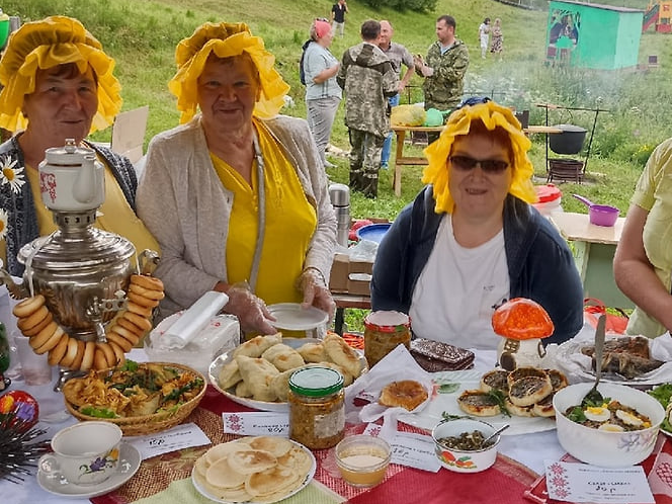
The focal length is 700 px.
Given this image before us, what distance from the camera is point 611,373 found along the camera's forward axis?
1931mm

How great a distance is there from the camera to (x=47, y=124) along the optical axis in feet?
8.93

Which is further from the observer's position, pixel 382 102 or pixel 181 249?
pixel 382 102

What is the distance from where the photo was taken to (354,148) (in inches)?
388

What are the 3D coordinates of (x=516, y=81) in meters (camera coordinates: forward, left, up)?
(14.94, -3.90, 3.67)

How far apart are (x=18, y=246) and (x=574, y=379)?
1.98m

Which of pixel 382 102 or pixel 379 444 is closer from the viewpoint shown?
pixel 379 444

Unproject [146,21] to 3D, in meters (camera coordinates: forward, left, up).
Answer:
(19.46, 5.02, 6.14)

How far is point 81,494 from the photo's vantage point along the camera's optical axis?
5.13 ft

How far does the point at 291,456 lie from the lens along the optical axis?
5.42ft

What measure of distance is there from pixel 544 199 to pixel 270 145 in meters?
2.44

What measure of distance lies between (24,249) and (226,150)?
1287 mm

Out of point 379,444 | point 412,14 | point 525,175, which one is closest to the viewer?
point 379,444

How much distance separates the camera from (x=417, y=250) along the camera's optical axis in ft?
9.09

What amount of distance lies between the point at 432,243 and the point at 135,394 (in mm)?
1339

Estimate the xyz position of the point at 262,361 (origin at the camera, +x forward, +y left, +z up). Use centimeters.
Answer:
(199, 20, -31)

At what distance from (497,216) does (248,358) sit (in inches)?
47.7

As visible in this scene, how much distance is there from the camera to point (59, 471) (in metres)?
1.64

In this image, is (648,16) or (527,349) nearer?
(527,349)

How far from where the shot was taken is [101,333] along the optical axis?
74.8 inches

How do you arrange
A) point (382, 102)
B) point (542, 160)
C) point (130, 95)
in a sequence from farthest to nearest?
point (130, 95), point (542, 160), point (382, 102)

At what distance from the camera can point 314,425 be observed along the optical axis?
1.69 meters

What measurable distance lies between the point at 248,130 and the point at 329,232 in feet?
1.94
